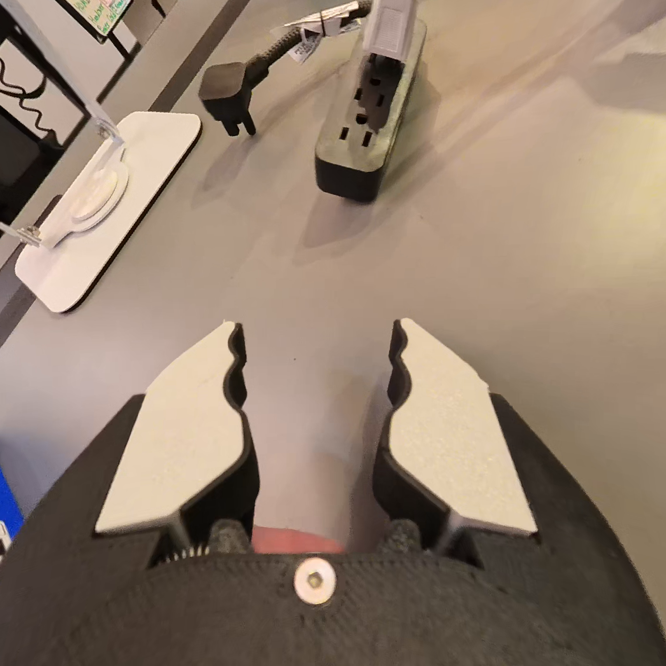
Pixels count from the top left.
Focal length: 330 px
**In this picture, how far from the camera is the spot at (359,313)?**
17.7 centimetres

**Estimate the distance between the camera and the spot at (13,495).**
22.0 centimetres

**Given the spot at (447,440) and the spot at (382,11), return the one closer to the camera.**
the spot at (447,440)

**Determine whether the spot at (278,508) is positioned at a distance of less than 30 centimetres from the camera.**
yes

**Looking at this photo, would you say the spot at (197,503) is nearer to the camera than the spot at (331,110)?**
yes

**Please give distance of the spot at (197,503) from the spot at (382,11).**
23.5 centimetres

